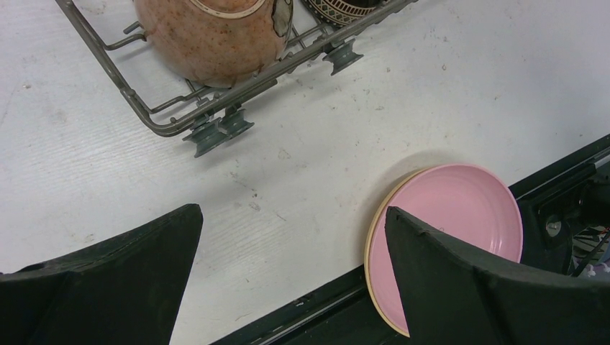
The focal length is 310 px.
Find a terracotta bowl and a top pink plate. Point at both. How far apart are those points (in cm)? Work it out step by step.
Terracotta bowl: at (219, 39), depth ≈ 22.3 cm
Top pink plate: at (454, 195), depth ≈ 36.1 cm
Offset in the image plane ≈ 26.6 cm
Depth offset = 36.1 − 22.3 = 13.8 cm
Total distance = √(offset in the image plane² + depth offset²) = √(26.6² + 13.8²) = 30.0 cm
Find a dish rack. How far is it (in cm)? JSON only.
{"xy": [214, 129], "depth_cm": 20.7}
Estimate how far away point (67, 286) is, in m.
0.065
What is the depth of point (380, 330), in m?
0.358
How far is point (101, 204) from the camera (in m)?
0.265
